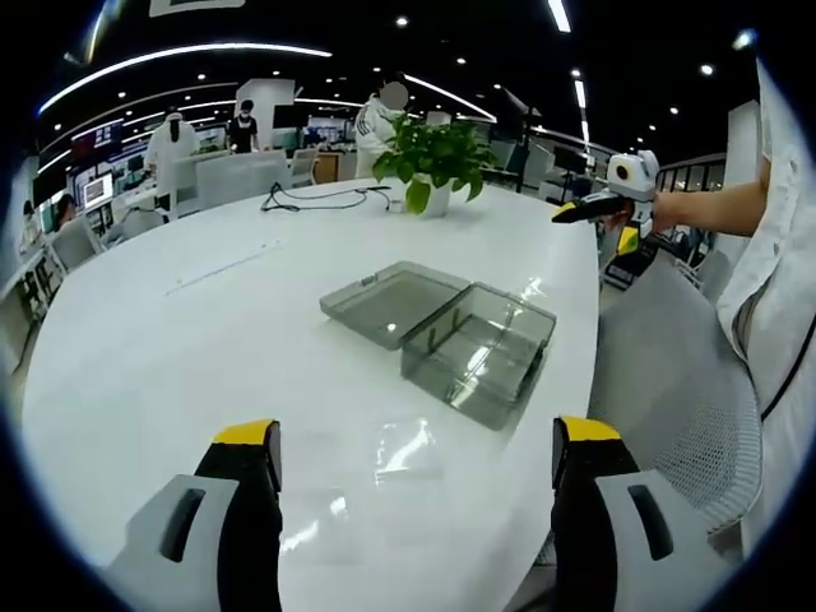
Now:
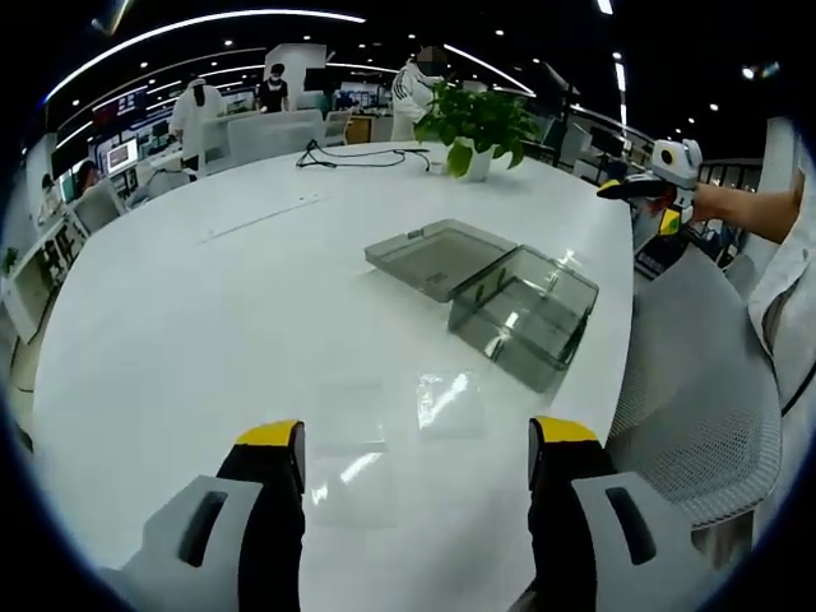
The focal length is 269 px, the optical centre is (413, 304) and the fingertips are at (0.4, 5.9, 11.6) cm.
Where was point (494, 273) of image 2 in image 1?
[446, 315]
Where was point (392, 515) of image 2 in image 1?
[355, 557]
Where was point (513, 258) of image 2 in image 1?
[466, 296]
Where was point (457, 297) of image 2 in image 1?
[405, 345]
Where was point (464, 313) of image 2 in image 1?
[414, 359]
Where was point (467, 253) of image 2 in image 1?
[421, 295]
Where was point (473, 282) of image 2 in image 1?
[423, 327]
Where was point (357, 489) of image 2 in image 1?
[321, 534]
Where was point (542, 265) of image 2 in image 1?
[497, 301]
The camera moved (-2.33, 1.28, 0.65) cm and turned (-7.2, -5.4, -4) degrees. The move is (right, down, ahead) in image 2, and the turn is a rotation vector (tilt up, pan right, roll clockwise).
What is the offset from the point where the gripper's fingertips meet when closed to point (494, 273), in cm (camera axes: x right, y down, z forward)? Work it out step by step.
In image 1: (446, 315)
Lens distortion: too large to triangulate
Depth ≈ 28.4 cm
Right of the camera ≈ 8.8 cm
Down from the camera ≈ -3.4 cm
From the fingertips = (right, down, depth) - fingertips = (8.8, -3.4, 28.4) - (0.4, 5.9, 11.6) = (8.4, -9.3, 16.8) cm
Would closing now pinch that exact spot? no
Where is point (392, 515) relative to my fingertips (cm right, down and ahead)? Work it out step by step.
In image 1: (355, 557)
Lens distortion: too large to triangulate
Depth ≈ 12.7 cm
Right of the camera ≈ -1.3 cm
Down from the camera ≈ 12.9 cm
From the fingertips = (right, down, depth) - fingertips = (-1.3, 12.9, 12.7) - (0.4, 5.9, 11.6) = (-1.7, 7.0, 1.1) cm
Would closing now pinch that exact spot? no
